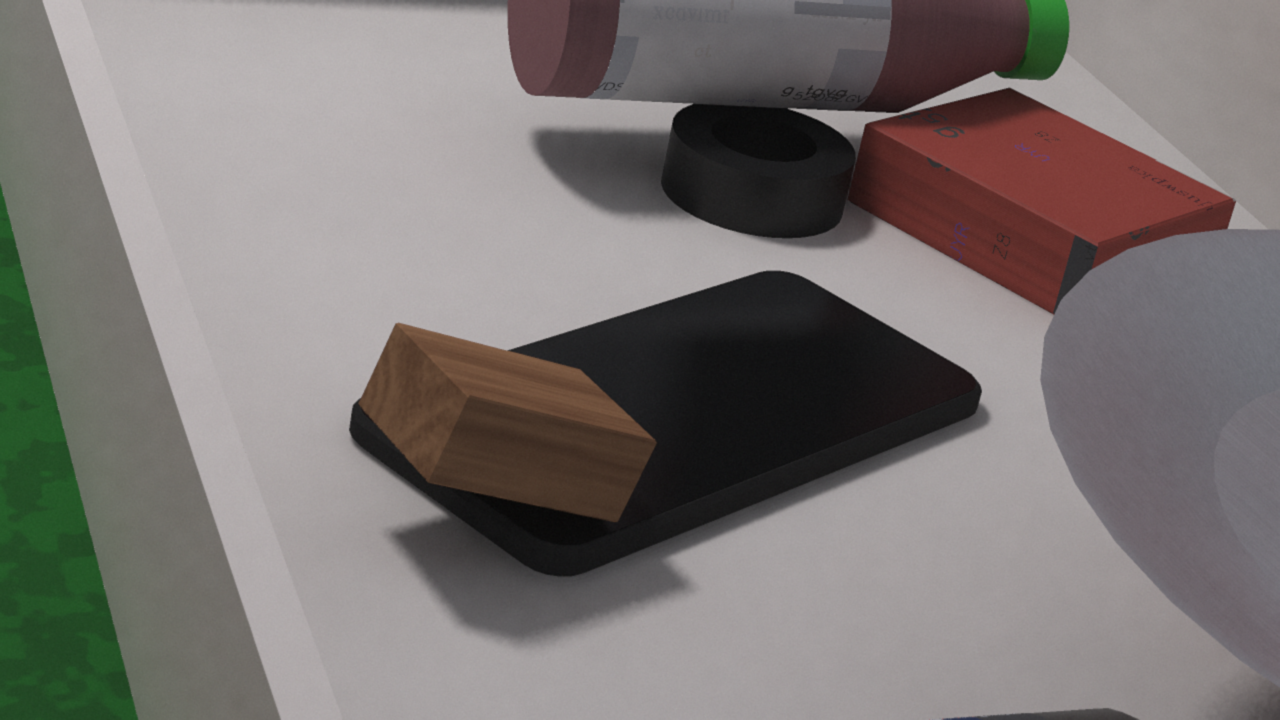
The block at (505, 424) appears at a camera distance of 0.533m.
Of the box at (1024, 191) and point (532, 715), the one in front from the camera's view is point (532, 715).
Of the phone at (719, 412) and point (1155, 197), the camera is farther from point (1155, 197).
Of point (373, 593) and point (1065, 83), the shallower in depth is point (373, 593).
